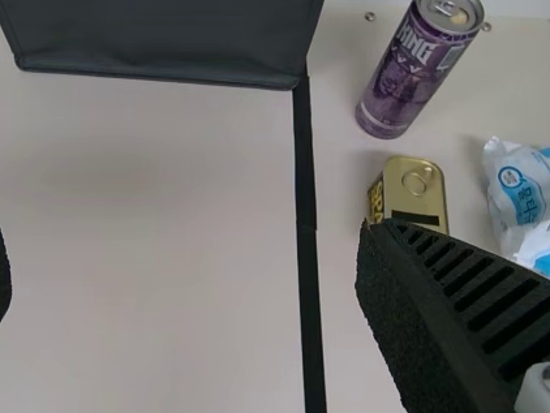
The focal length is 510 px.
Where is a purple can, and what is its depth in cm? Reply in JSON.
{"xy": [443, 20], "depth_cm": 39.3}
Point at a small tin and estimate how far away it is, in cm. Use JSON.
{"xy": [408, 190], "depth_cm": 44.9}
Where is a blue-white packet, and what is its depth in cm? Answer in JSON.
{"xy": [545, 232], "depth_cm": 42.2}
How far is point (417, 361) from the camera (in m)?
0.08
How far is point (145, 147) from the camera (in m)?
0.50
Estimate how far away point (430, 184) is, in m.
0.45
